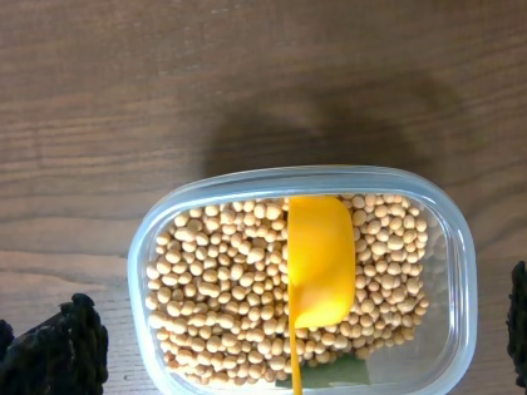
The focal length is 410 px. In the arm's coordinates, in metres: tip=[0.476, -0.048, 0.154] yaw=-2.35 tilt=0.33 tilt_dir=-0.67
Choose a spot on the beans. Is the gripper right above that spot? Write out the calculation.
Beans: at (220, 279)
Going straight down, the gripper lands at: (299, 226)
Offset right in the image ≈ -0.039 m
Offset up in the image ≈ -0.027 m
Image right, in the arm's axes = (cos(yaw), sin(yaw)) = (cos(-2.35), sin(-2.35)) = (-0.703, -0.711)
Image up, in the arm's axes = (-sin(yaw), cos(yaw)) = (0.711, -0.703)
Move = offset right × image right + offset up × image up = -0.039 × (-0.703, -0.711) + (-0.027) × (0.711, -0.703) = (0.008, 0.047) m
Goal = tip + move = (0.476, -0.048) + (0.008, 0.047) = (0.484, -0.001) m
Length of the move = √(0.008² + 0.047²) = 0.048 m
Lined up (within 0.02 m)? 0.048 ≥ 0.02, so no
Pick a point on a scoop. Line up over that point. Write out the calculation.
Scoop: at (320, 258)
Going straight down, the gripper lands at: (299, 226)
Offset right in the image ≈ 0.010 m
Offset up in the image ≈ -0.016 m
Image right, in the arm's axes = (cos(yaw), sin(yaw)) = (cos(-2.35), sin(-2.35)) = (-0.703, -0.711)
Image up, in the arm's axes = (-sin(yaw), cos(yaw)) = (0.711, -0.703)
Move = offset right × image right + offset up × image up = 0.010 × (-0.703, -0.711) + (-0.016) × (0.711, -0.703) = (-0.018, 0.004) m
Goal = tip + move = (0.476, -0.048) + (-0.018, 0.004) = (0.458, -0.044) m
Length of the move = √((-0.018)² + 0.004²) = 0.018 m
Lined up before moving (within 0.02 m)? 0.018 < 0.02, so yes
